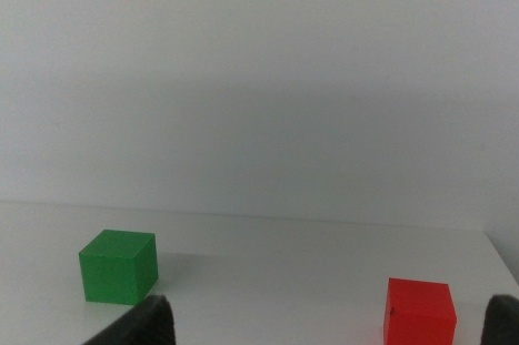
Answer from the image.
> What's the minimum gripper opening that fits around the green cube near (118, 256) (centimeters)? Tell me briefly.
In reality, the green cube near (118, 256) is 7.1 cm wide.
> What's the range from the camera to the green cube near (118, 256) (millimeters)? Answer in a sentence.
Looking through the camera, the green cube near (118, 256) is about 448 mm away.
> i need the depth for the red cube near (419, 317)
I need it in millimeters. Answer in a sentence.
The distance between the lens and the red cube near (419, 317) is 384 mm.
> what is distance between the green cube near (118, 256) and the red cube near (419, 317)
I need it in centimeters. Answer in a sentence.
The green cube near (118, 256) and the red cube near (419, 317) sit about 26.4 cm from each other.
